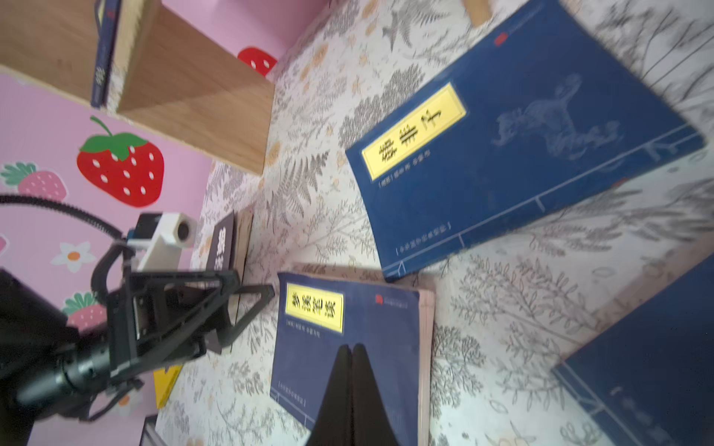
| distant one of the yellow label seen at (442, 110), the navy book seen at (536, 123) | the yellow label |
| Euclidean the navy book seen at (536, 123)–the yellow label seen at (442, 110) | 2.7 in |
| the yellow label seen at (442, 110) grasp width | 1.2 in |
